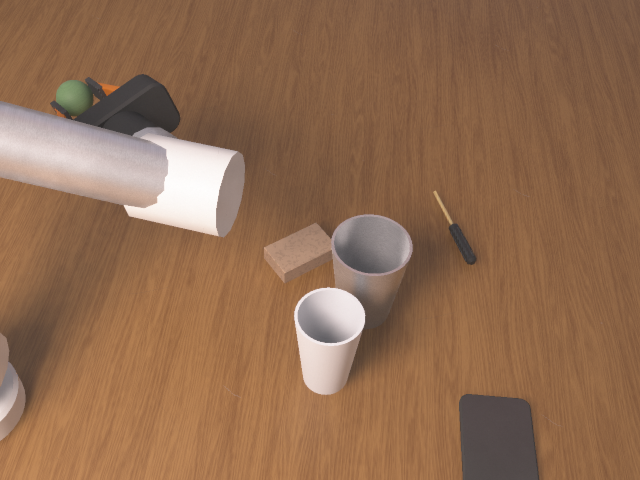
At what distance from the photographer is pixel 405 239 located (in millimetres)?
795

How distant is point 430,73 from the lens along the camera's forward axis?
1169 mm

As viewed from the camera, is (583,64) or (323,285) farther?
(583,64)

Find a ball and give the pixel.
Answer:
(74, 97)

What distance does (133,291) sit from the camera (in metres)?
0.871

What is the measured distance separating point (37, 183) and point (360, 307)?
317 millimetres

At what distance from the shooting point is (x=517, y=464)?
29.03 inches

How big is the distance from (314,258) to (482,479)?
0.312 m

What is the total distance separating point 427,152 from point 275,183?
0.221m

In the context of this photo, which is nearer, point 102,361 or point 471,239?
point 102,361

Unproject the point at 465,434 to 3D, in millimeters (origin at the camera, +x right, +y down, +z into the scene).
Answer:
(147, 197, 757)

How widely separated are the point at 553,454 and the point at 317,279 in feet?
1.059

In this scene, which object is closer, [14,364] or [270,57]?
[14,364]

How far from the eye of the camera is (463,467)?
735mm

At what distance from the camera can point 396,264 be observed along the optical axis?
2.709 ft

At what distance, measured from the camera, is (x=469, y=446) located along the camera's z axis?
0.748m

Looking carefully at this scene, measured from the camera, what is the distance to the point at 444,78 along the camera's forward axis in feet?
3.812

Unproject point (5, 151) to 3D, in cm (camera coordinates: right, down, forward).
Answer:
(-24.3, -6.8, 57.7)
